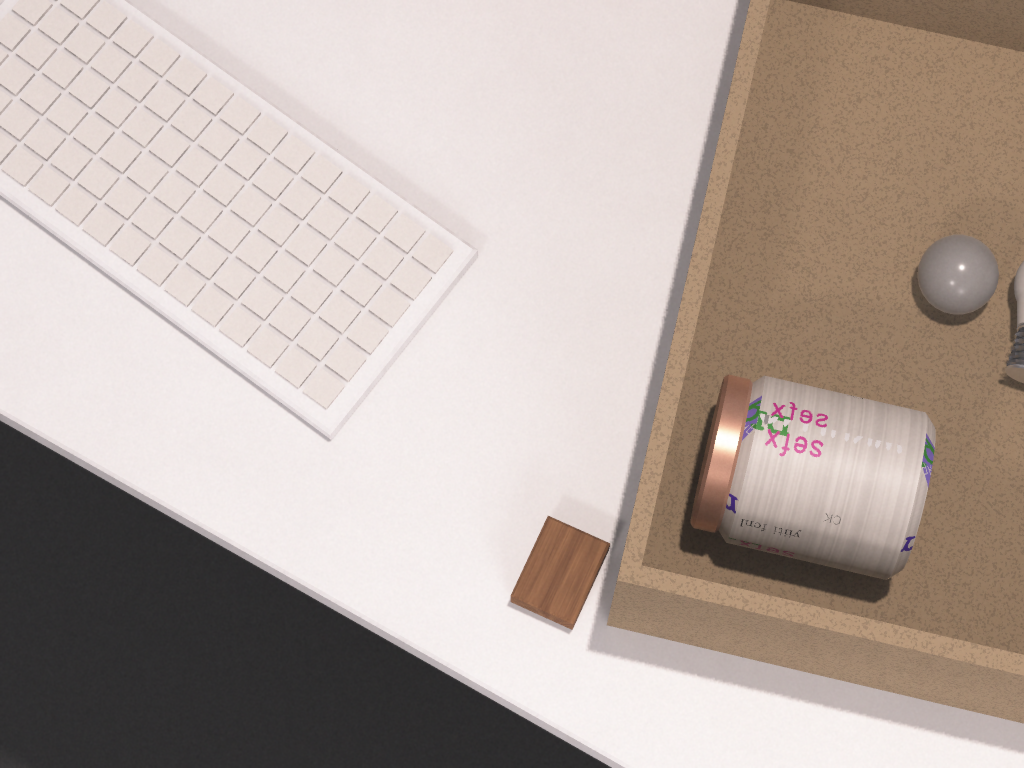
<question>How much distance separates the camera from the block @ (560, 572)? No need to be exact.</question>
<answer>1.3 meters</answer>
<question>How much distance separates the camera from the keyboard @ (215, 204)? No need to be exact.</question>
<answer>1.3 meters</answer>
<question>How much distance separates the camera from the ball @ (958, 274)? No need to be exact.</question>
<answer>1.3 meters</answer>
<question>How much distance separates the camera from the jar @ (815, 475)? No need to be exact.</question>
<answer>1.2 meters</answer>
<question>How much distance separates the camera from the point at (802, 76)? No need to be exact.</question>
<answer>1.3 meters</answer>
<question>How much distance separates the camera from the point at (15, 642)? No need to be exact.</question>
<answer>2.2 meters</answer>
